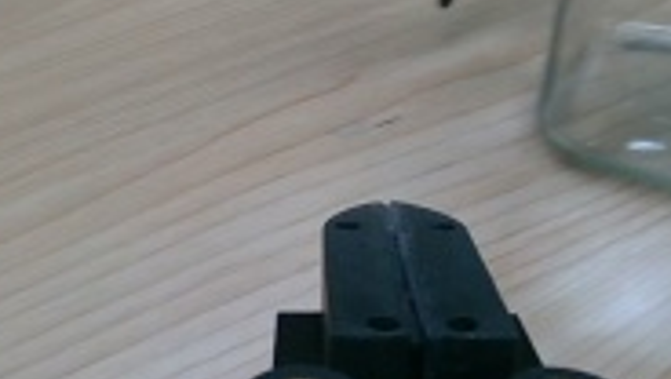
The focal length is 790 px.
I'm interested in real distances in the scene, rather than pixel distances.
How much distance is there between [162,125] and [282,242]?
0.054 metres

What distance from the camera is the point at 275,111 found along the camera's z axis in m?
0.215

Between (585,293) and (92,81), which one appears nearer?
(585,293)

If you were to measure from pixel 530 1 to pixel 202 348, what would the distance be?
0.156 meters

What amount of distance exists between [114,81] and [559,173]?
125 mm

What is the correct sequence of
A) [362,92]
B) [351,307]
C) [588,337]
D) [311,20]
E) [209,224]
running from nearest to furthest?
[351,307] < [588,337] < [209,224] < [362,92] < [311,20]

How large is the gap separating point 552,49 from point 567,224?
0.043 m

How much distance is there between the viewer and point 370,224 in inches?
4.34

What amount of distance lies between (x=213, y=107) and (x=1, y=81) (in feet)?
0.210

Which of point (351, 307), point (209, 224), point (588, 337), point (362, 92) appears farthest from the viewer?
point (362, 92)

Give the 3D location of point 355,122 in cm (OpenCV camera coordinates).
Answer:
(0.5, -1.8, 21.1)

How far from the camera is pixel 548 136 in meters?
0.206

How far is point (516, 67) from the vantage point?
0.746 ft

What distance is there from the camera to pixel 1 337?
16.3 centimetres

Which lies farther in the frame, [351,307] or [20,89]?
[20,89]

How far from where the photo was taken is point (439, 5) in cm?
24.8

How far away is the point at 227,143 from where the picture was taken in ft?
0.676

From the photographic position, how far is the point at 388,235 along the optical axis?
105 millimetres

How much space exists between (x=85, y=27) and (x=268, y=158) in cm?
8.6

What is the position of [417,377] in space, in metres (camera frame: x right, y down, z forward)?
(0.008, 0.019, 0.079)

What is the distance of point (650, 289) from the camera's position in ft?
0.561

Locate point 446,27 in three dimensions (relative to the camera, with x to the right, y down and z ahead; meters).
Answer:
(0.033, -0.049, 0.243)

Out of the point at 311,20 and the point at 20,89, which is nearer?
the point at 20,89
